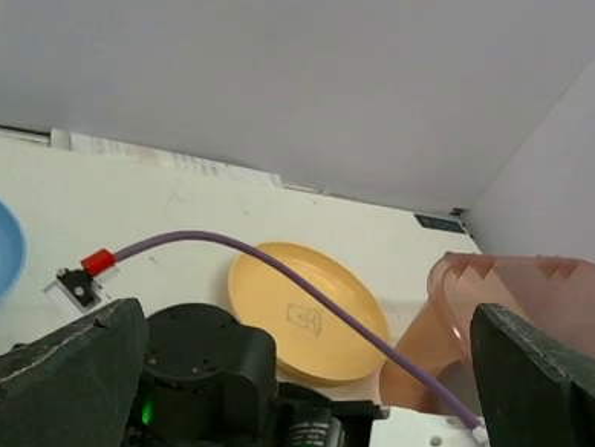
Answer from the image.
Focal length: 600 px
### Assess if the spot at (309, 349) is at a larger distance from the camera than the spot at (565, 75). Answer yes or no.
no

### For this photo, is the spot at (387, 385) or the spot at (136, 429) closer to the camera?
the spot at (136, 429)

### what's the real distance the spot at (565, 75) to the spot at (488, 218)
277mm

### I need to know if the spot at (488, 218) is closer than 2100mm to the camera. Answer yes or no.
yes

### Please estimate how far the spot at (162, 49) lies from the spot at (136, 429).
521mm

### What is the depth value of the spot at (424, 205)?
1082mm

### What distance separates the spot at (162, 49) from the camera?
732mm

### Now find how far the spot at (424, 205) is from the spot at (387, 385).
500mm

